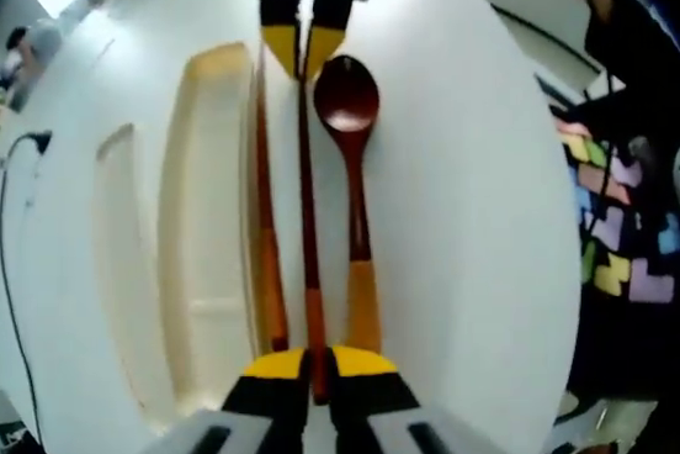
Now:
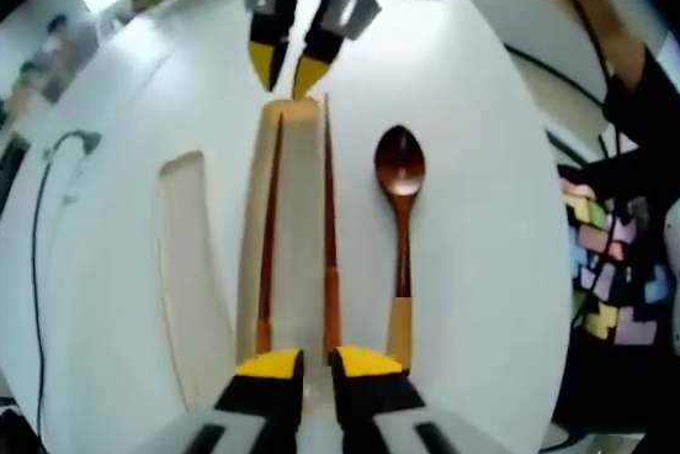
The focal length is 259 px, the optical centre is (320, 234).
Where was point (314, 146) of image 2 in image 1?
[247, 93]
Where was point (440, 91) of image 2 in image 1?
[396, 23]
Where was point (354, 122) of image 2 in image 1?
hidden
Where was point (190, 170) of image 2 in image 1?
[124, 146]
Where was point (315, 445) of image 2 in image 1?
hidden
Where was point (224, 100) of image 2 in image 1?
[159, 68]
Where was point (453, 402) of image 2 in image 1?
[443, 387]
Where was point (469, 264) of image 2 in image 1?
[448, 209]
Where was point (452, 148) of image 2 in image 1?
[414, 76]
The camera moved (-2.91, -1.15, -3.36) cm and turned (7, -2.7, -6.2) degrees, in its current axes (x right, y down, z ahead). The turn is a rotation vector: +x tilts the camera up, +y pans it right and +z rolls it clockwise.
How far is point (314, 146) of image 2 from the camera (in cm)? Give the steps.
In image 1: (247, 93)
Lens distortion: too large to triangulate
Depth by eye ≈ 20.3 cm
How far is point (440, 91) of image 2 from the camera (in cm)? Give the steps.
In image 1: (396, 23)
Lens distortion: too large to triangulate
Depth by eye ≈ 21.8 cm
